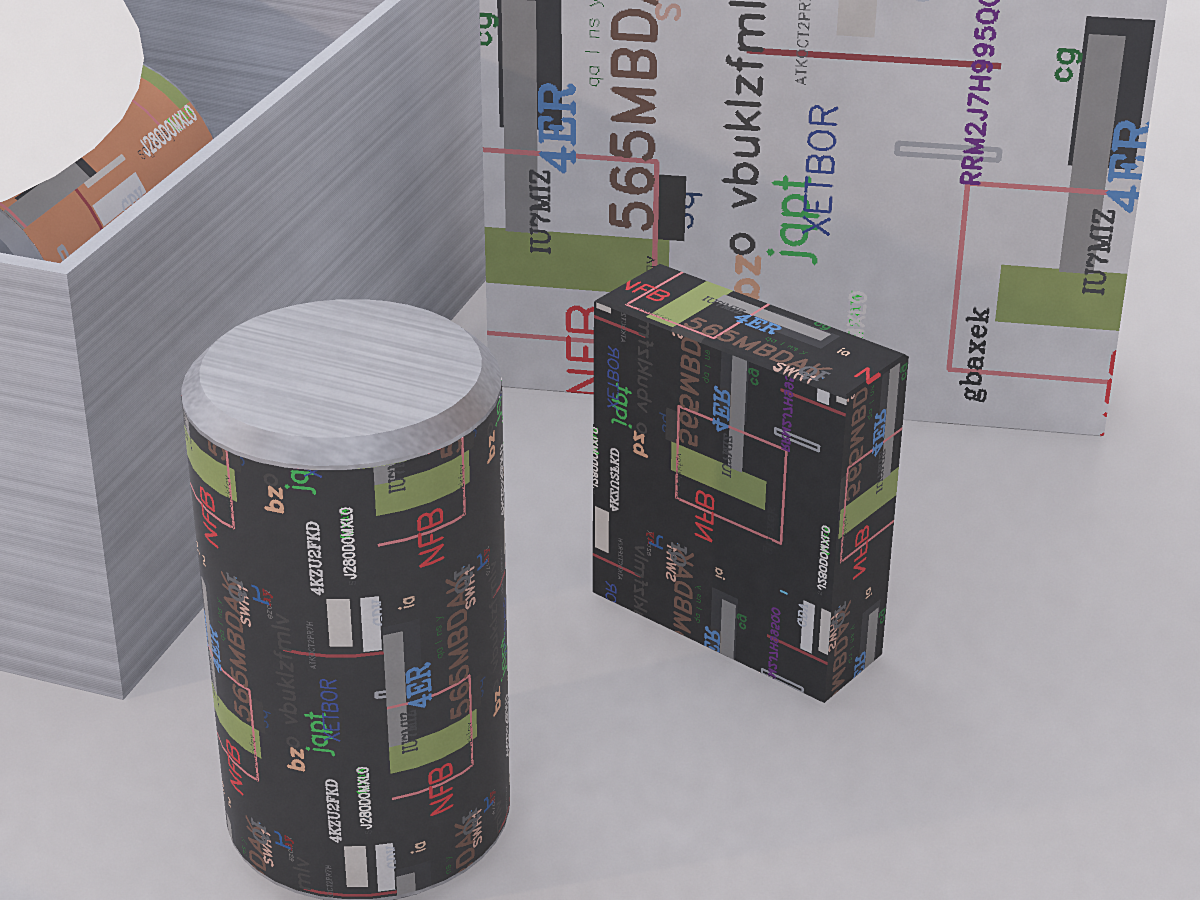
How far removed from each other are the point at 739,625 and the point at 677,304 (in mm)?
84

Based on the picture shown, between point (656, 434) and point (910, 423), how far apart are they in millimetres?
144

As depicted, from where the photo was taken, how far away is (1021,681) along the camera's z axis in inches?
22.52

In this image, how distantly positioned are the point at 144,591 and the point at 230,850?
0.261 feet

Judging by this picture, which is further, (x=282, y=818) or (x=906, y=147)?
(x=906, y=147)

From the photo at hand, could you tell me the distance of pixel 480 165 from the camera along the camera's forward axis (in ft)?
2.41

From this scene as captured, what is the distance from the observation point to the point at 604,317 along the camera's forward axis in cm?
55.7

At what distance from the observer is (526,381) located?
27.35 inches

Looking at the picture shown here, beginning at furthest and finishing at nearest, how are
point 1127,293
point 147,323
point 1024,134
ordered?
point 1127,293 → point 1024,134 → point 147,323

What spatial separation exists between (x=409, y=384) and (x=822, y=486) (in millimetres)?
122

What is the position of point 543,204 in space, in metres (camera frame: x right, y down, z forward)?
(-0.017, -0.073, 0.662)

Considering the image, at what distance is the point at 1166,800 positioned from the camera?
533 mm

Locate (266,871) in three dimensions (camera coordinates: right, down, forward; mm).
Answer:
(-75, 94, 501)

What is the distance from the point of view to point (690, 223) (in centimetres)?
65.8

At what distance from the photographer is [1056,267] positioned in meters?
0.65

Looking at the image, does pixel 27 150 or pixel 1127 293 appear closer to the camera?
pixel 27 150

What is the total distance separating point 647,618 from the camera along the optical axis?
1.947ft
